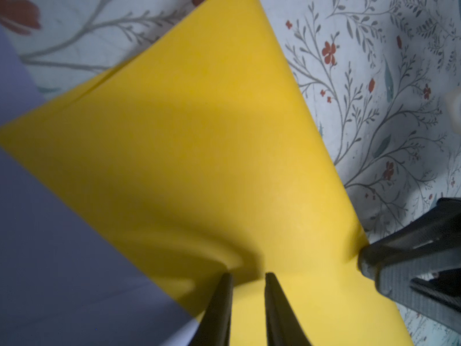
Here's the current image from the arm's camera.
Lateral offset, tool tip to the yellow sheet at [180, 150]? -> Left by 26 millimeters
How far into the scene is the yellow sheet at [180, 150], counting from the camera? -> Around 76 millimeters
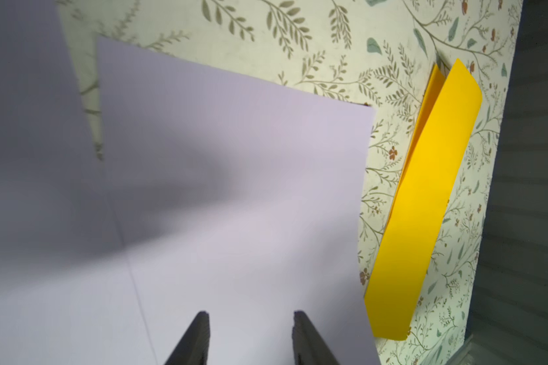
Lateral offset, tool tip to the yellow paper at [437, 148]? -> Right by 218 millimeters
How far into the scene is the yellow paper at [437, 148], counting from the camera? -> Around 255 millimeters
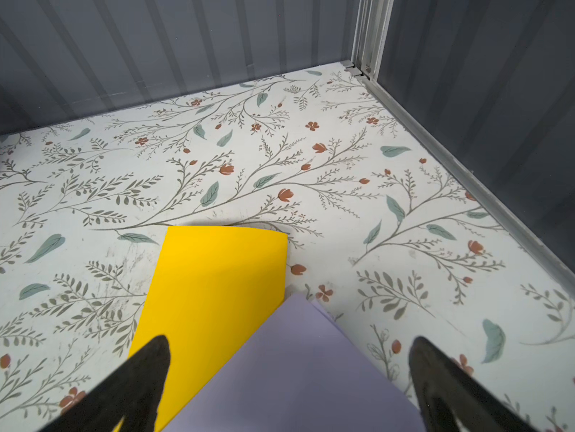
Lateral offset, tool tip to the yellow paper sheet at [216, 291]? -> Left by 56 millimeters
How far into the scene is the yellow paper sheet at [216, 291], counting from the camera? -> Around 177 millimeters
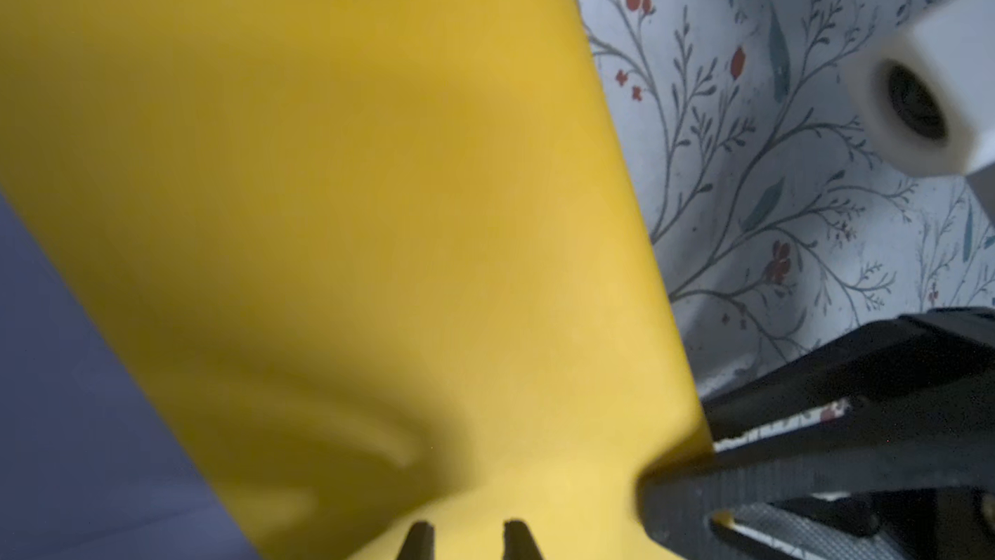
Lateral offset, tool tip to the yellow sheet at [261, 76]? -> Left by 34 millimeters
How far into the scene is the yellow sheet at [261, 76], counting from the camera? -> Around 80 millimeters
